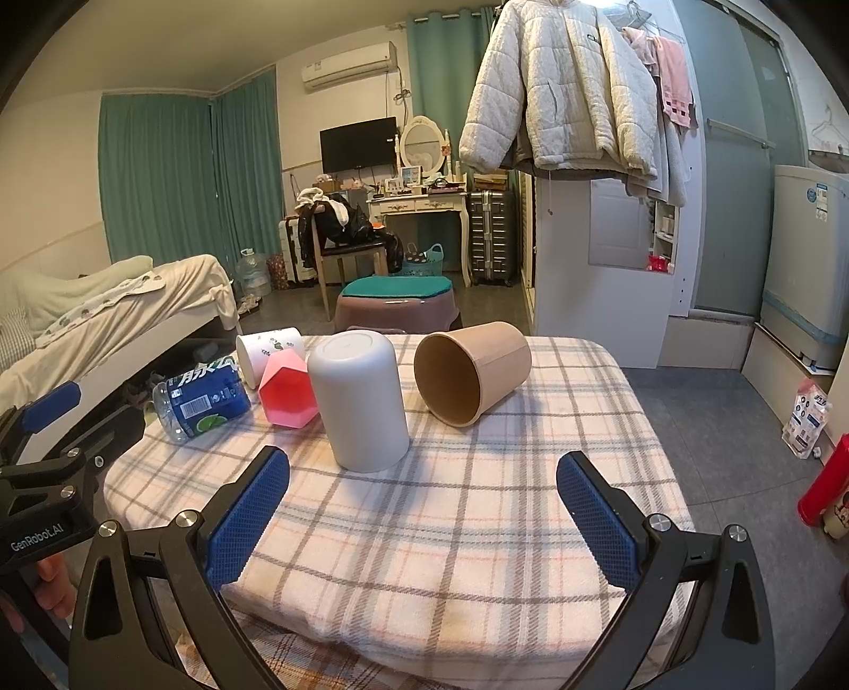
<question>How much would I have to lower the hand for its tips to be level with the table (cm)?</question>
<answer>11.0</answer>
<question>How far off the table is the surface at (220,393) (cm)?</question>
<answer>4.3</answer>
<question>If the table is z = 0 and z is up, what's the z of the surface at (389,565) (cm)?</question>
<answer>0.0</answer>
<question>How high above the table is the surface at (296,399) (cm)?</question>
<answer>3.0</answer>
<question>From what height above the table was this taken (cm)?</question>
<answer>20.3</answer>
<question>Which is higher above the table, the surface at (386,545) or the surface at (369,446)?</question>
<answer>surface at (369,446)</answer>
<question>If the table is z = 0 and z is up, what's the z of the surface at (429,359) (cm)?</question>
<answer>4.6</answer>
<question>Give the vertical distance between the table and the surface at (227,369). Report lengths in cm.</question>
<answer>6.1</answer>
